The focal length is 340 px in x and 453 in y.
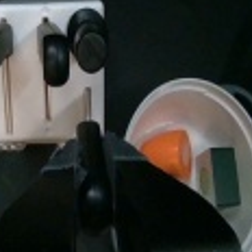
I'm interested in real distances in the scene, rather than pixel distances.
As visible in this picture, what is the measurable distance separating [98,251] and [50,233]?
24.3 cm

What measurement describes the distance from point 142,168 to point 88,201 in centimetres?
1.9

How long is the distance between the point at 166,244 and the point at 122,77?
278mm

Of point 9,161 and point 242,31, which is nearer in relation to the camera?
point 9,161

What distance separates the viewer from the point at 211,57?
14.41 inches

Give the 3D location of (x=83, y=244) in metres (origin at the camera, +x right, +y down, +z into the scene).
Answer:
(-0.039, 0.081, 0.312)

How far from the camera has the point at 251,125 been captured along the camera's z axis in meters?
0.298

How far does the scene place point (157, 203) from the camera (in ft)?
0.301

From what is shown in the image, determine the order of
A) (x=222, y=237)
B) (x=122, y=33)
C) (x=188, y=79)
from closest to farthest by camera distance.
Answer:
(x=222, y=237), (x=188, y=79), (x=122, y=33)

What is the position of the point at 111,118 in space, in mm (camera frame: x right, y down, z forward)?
(-15, -6, 338)

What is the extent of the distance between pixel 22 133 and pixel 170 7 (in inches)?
8.45

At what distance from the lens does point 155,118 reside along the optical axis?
0.316 m

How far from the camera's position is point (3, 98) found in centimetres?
21.3

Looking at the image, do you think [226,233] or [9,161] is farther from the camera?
[9,161]

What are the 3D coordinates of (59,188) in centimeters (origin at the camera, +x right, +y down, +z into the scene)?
(-1.9, 1.3, 9.8)

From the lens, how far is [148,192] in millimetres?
97

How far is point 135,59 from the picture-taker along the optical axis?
13.96 inches

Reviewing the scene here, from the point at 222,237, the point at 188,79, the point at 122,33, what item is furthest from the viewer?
the point at 122,33

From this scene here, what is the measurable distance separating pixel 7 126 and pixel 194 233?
0.166 meters

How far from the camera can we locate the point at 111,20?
0.360 metres

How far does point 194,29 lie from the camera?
0.370 m

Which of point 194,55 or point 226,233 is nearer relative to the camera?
point 226,233
